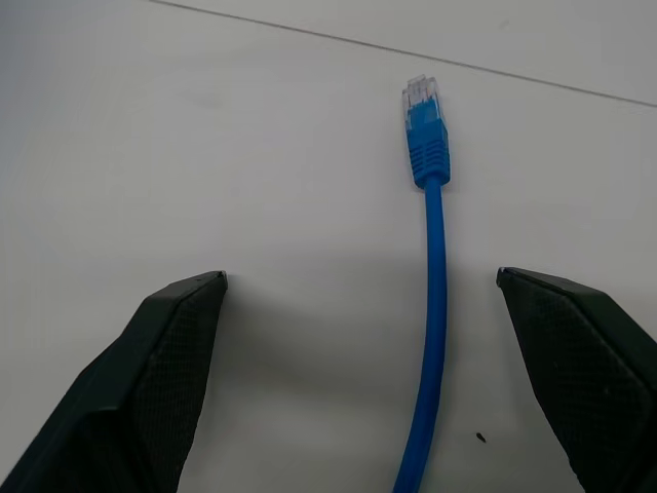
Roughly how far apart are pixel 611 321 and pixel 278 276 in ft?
0.236

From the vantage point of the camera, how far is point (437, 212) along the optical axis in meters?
0.109

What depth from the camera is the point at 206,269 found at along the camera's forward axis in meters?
0.107

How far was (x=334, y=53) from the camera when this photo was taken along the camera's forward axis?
5.80 inches

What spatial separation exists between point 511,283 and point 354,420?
4.8 cm

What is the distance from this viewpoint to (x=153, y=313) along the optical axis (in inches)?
2.79

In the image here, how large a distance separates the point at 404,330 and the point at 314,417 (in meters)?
0.030

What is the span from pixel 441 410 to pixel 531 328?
2.8 centimetres

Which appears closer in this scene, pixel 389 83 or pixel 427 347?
pixel 427 347

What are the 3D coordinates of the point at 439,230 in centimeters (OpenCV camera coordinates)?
(3.1, -0.4, 10.6)

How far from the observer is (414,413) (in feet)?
0.309

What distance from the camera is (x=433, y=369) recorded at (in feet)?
0.306

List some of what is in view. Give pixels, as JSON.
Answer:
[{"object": "blue cable", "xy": [435, 298]}]

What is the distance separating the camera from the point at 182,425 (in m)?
0.072

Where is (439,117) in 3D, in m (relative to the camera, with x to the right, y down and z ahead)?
(0.035, -0.039, 0.122)

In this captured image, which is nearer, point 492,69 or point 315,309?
point 315,309

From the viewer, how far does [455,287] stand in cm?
10.6

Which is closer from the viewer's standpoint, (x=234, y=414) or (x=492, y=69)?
(x=234, y=414)
